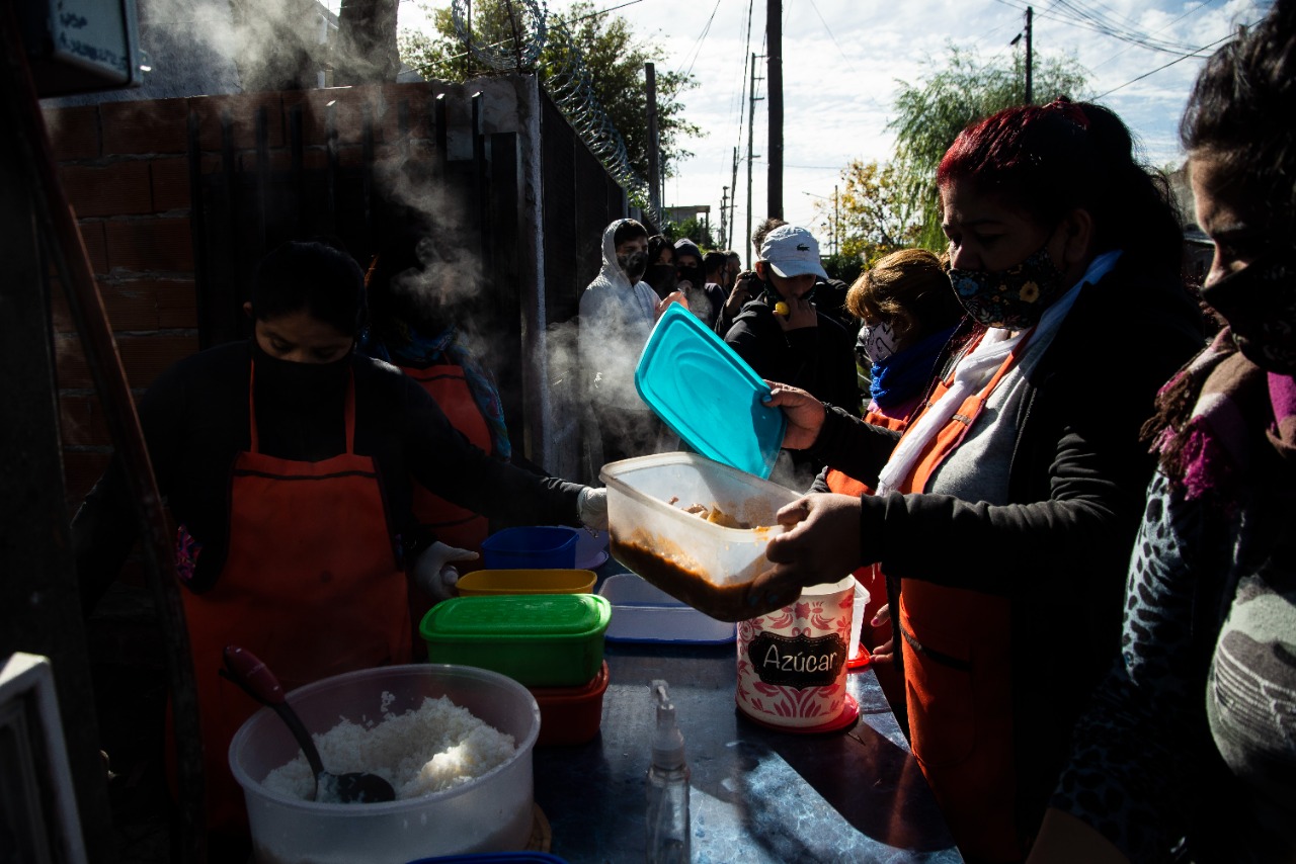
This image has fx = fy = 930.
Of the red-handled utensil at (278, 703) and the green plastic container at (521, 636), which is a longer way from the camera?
the green plastic container

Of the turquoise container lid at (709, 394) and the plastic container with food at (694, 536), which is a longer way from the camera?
the turquoise container lid

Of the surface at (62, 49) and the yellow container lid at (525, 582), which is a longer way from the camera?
the yellow container lid at (525, 582)

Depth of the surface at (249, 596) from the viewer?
138 cm

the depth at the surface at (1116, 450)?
108 cm

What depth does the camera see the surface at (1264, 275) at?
83 cm

